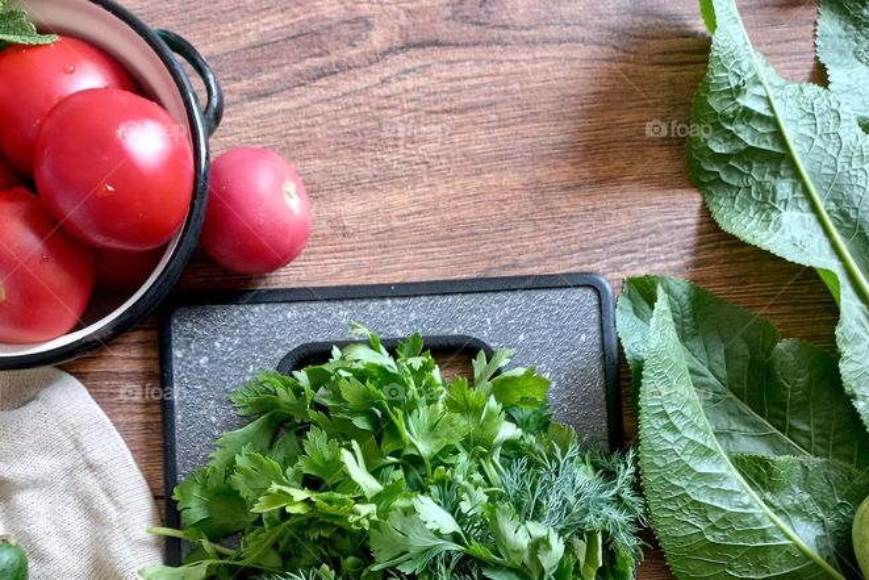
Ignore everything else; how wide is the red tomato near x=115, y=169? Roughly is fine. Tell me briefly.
Looks like 0.07 m.
